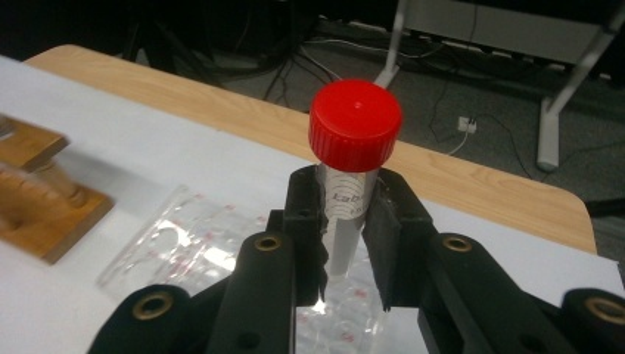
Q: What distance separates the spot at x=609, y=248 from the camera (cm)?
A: approx. 102.1 cm
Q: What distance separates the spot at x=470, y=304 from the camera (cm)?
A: approx. 5.1 cm
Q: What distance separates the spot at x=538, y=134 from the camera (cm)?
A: approx. 133.9 cm
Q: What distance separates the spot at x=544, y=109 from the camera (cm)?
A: approx. 140.4 cm
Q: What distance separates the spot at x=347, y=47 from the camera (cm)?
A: approx. 183.9 cm
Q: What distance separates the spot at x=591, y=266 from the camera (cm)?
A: approx. 26.7 cm
